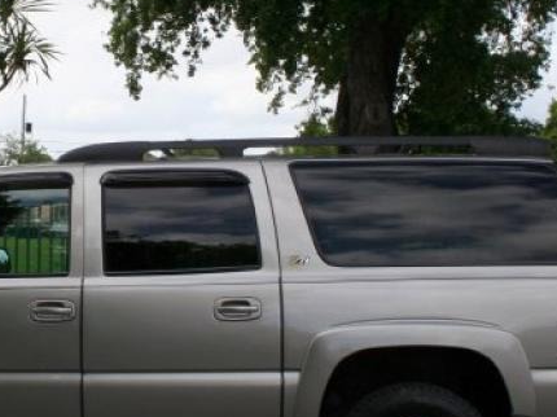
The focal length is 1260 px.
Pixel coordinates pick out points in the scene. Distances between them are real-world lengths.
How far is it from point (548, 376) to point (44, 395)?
2.46 meters

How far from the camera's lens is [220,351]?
629 centimetres

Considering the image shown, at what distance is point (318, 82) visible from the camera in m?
22.6

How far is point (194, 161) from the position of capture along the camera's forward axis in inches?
262

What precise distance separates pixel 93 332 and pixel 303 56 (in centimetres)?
1328

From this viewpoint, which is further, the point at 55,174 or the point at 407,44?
the point at 407,44

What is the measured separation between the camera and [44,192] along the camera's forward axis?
6.66 m

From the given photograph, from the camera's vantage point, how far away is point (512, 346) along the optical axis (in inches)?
249

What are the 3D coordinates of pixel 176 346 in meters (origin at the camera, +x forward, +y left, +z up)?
(6.30, 0.50, -0.68)

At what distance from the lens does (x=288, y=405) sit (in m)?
6.29

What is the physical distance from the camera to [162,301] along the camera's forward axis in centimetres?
633

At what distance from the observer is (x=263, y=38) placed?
16406 millimetres

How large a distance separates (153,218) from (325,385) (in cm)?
121

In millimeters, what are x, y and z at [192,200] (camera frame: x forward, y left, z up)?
(6592, 448, 43)

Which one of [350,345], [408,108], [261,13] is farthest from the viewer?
[408,108]

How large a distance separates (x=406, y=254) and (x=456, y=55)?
11.8 m

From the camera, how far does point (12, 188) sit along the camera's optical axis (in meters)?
6.63

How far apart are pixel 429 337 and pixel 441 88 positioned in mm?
14544

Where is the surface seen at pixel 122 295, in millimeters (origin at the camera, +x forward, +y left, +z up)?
(6341, 783, -441)

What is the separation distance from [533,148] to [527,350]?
1066 millimetres

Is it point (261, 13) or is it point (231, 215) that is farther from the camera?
point (261, 13)

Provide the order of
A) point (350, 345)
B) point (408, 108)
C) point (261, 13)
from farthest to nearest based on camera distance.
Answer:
point (408, 108), point (261, 13), point (350, 345)

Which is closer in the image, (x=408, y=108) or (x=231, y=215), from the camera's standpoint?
(x=231, y=215)
